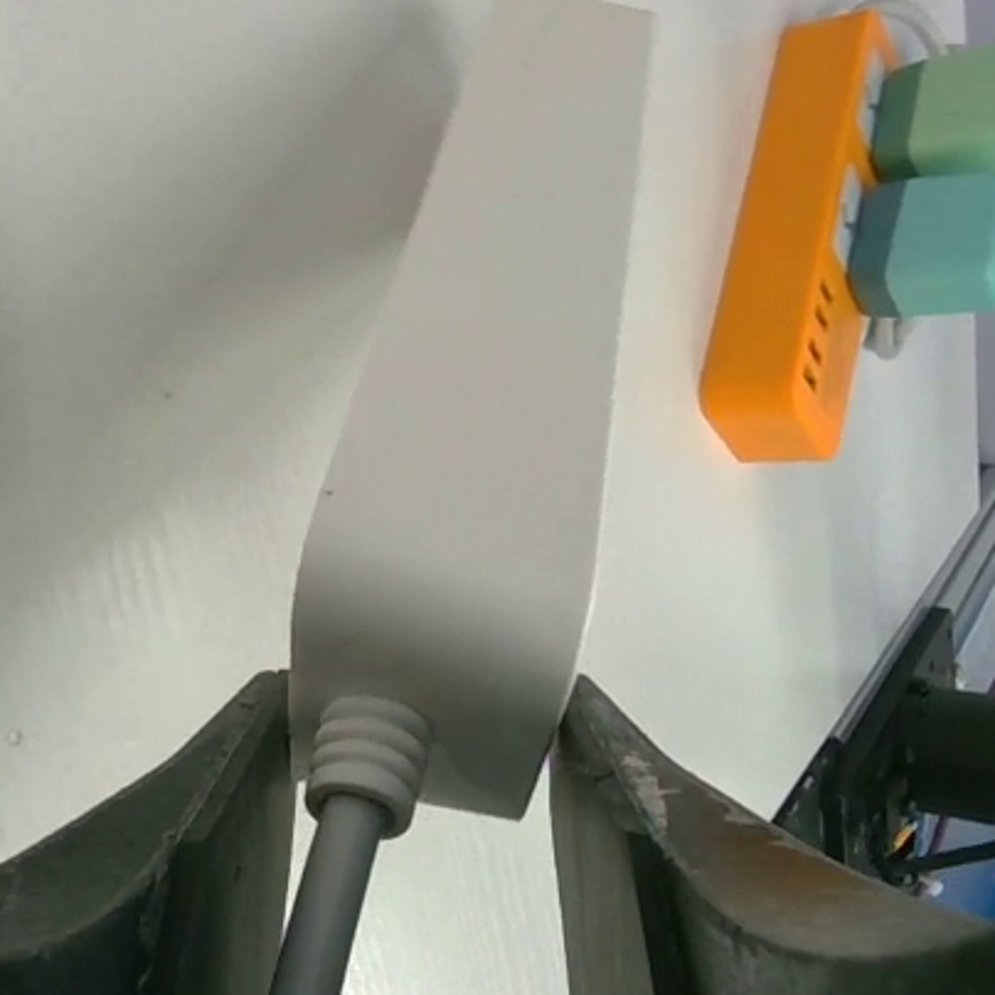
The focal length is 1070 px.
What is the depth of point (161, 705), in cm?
17.9
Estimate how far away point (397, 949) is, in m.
0.234
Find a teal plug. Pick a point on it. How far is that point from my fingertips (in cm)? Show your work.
Where the fingertips would meet: at (424, 694), depth ≈ 14.9 cm
Teal plug: at (939, 225), depth ≈ 33.5 cm
Forward = object depth - fingertip depth = 33.5 - 14.9 = 18.6 cm
Right of the fingertips ≈ 16.1 cm
Down from the fingertips ≈ -12.5 cm
Total distance = sqrt(forward^2 + right^2 + down^2) = sqrt(18.6^2 + 16.1^2 + (-12.5)^2) = 27.6 cm
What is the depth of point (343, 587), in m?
0.113
